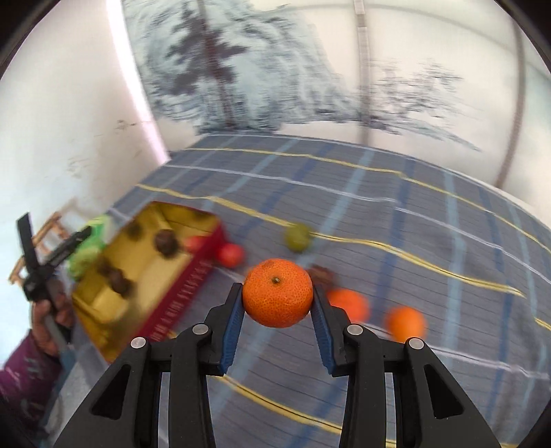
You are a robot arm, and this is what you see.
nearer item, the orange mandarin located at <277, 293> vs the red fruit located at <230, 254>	The orange mandarin.
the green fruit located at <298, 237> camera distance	10.2 inches.
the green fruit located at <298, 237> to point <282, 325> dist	6.5 inches.
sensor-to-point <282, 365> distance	7.1 inches.
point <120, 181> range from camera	34.5 inches.
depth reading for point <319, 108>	22.6 inches.
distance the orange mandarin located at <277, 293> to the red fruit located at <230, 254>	6.8 inches.
